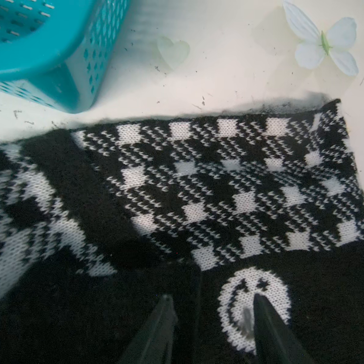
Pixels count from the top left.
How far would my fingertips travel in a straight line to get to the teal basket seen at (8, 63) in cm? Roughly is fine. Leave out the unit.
13
